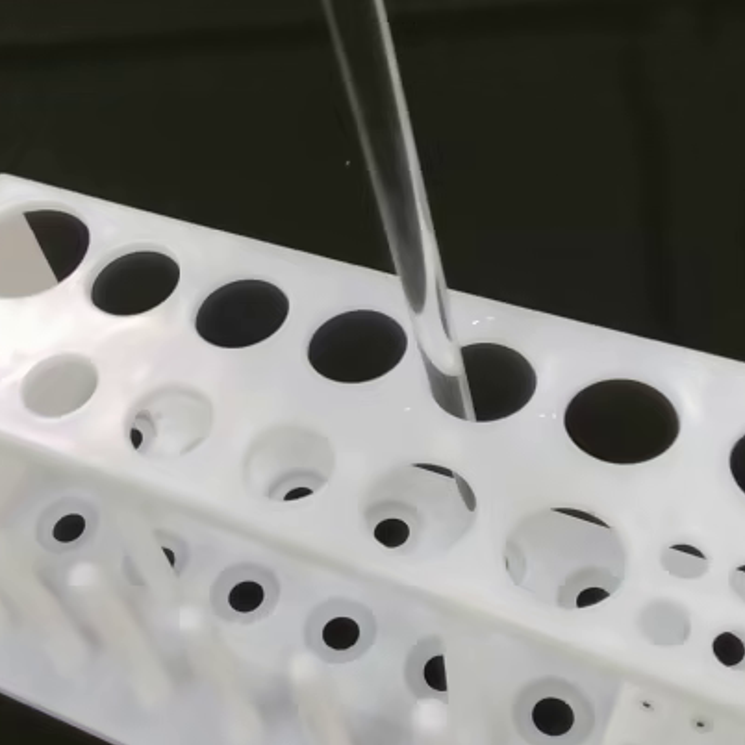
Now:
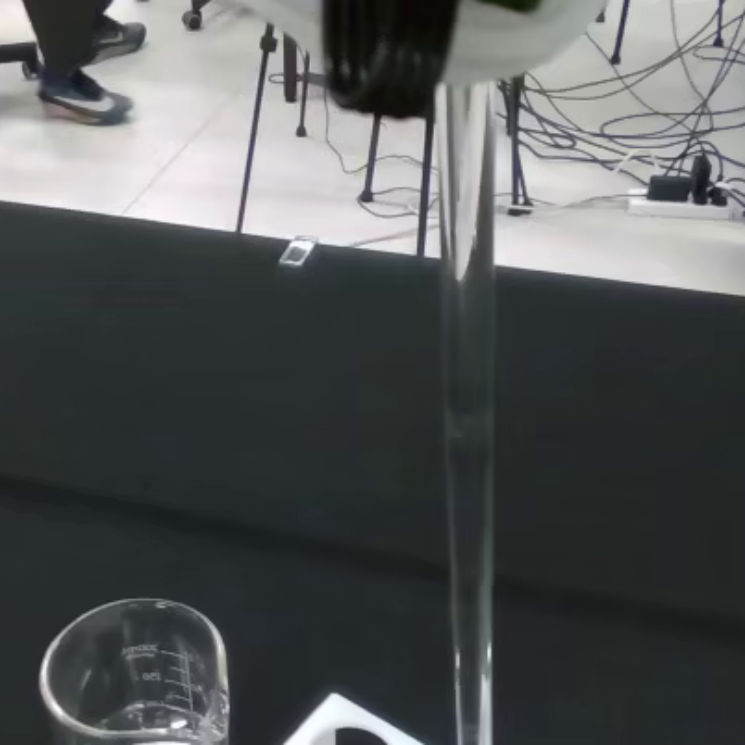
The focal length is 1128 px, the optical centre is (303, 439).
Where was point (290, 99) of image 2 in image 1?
out of view
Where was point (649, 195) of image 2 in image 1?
out of view
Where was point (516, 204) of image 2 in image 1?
out of view
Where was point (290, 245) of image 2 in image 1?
out of view
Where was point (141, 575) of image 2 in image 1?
out of view
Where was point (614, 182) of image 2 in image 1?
out of view
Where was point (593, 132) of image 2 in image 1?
out of view
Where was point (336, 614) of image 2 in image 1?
[60, 129]
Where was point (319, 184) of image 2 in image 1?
out of view
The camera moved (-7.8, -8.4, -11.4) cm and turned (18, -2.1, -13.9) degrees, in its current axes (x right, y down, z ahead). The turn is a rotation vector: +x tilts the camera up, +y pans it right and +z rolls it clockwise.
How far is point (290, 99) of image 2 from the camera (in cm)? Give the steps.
Match in image 1: out of view, so can't triangulate
Depth: about 320.3 cm
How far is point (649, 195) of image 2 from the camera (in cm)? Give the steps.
Match in image 1: out of view, so can't triangulate
Depth: about 271.6 cm
